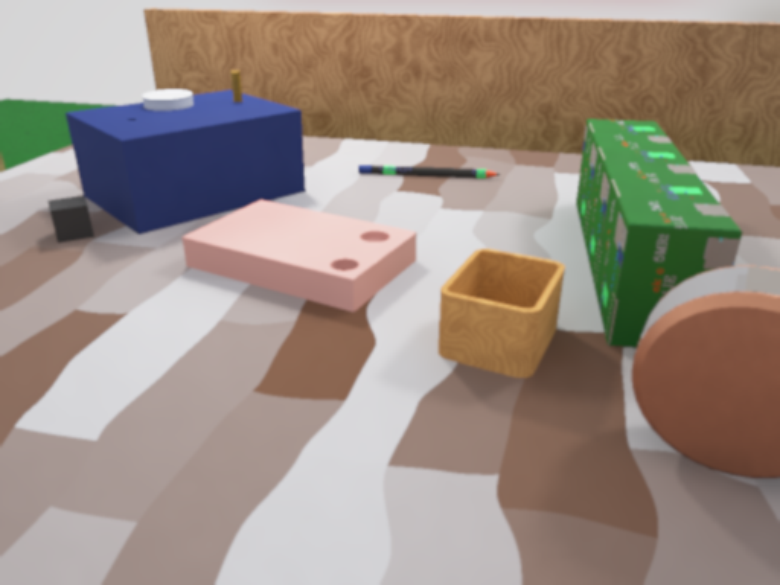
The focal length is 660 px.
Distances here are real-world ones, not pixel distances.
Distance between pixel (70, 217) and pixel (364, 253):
24 cm
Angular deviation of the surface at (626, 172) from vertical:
90°
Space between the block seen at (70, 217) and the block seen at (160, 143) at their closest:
2 cm
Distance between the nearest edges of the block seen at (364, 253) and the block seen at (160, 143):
5 cm
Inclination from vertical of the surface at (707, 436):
0°
